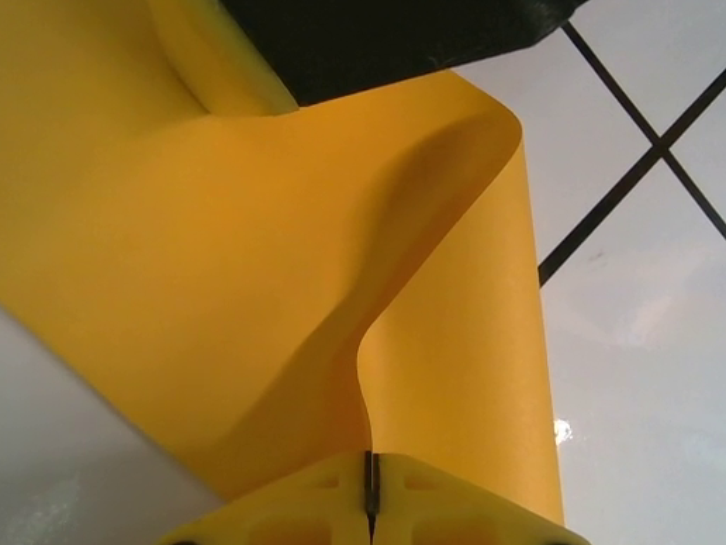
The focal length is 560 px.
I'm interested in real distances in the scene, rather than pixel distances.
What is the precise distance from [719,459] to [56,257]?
0.15 meters

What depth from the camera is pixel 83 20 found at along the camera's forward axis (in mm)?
105

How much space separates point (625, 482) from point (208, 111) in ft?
0.40

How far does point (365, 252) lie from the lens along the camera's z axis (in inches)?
4.47

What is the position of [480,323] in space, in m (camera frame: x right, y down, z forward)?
(0.023, 0.010, 0.111)

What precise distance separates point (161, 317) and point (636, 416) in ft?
0.35

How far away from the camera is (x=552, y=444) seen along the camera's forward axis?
0.11 m

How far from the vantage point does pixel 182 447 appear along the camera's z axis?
9.6 cm

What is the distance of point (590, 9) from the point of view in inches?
5.92

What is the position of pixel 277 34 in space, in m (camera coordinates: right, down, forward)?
(-0.011, -0.031, 0.073)

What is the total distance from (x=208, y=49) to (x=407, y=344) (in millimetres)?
63

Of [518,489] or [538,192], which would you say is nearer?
[518,489]

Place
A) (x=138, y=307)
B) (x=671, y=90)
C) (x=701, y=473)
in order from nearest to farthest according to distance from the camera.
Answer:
(x=138, y=307), (x=701, y=473), (x=671, y=90)

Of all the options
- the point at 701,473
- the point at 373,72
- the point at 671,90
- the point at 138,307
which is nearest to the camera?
the point at 373,72

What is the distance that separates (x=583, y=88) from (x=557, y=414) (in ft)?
0.27

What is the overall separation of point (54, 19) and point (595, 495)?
146 millimetres

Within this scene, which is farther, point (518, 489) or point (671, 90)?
point (671, 90)

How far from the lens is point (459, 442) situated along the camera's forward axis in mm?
105

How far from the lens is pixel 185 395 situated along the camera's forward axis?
0.10 meters

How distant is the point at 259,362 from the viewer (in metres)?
0.10

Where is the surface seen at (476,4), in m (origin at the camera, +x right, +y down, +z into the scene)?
(0.013, -0.030, 0.063)

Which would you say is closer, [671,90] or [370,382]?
[370,382]

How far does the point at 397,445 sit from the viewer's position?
105 millimetres
